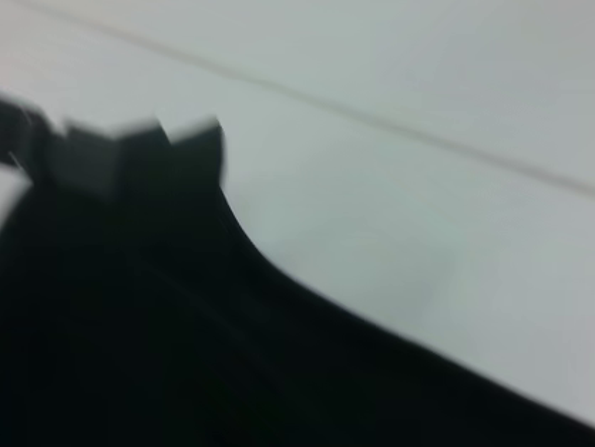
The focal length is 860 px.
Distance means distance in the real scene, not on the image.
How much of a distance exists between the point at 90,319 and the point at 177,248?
4.5 cm

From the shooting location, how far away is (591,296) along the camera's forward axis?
1.021 feet

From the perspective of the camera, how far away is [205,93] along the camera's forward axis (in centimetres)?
46.9

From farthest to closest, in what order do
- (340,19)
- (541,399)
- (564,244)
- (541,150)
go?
(340,19) > (541,150) > (564,244) > (541,399)

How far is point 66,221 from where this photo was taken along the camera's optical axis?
350 mm

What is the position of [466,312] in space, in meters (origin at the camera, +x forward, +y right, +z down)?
(0.311, 0.061, 0.032)

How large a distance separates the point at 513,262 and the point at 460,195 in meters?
0.048

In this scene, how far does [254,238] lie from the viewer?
0.360m

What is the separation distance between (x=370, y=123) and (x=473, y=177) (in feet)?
0.227

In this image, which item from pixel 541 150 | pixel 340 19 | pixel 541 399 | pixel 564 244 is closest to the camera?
pixel 541 399

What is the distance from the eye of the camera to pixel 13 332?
1.042ft

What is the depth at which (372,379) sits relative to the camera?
286 millimetres

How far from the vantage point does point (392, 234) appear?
353 millimetres

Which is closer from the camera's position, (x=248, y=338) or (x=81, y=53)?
(x=248, y=338)

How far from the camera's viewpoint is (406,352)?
295 millimetres

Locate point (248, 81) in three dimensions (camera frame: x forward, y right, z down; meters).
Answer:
(0.474, -0.027, -0.078)

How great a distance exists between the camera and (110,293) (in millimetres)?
331

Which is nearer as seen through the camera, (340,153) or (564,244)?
(564,244)

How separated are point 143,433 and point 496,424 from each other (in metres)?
0.111

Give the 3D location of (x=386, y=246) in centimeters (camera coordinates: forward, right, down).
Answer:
(34.6, 3.6, 0.9)

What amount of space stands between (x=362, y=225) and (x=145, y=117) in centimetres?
15.4

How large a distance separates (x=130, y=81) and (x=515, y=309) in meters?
0.272

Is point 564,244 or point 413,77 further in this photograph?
point 413,77
